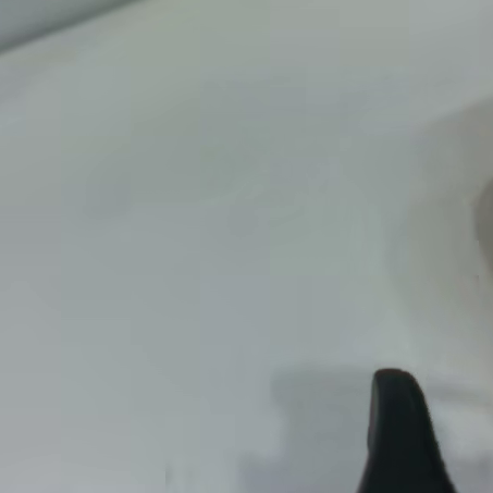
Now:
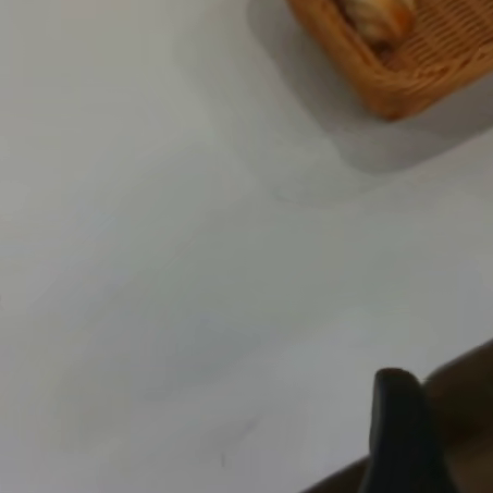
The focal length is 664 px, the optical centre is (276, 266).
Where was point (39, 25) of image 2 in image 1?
[227, 206]
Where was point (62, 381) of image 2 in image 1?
out of view
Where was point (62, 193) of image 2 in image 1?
[237, 425]
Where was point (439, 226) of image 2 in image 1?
out of view
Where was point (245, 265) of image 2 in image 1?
out of view
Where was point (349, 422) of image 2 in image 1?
out of view
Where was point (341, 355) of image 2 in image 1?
out of view
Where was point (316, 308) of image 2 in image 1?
out of view
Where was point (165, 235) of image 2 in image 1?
out of view
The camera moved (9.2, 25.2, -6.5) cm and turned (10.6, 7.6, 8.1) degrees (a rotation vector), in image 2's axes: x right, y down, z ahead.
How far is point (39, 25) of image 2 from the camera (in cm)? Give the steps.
In image 1: (227, 206)
Lens distortion: small
Without the rotation = (227, 206) rotated by (-10.6, -7.6, -8.1) degrees = (138, 343)
Shift in y = 343 − 25 = 318 px
Pixels from centre = 343 − 266 = 77 px
Depth = (focal length × move down − pixels from centre × move ahead) / shift = (664 × 25.2 − 77 × (-6.5)) / 318 = (16732.8 − (-500.5)) / 318 = 17233.3 / 318 = 54.2 cm
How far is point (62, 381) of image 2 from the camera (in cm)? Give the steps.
In image 1: out of view, so can't triangulate
Estimated depth ≈ 43.6 cm
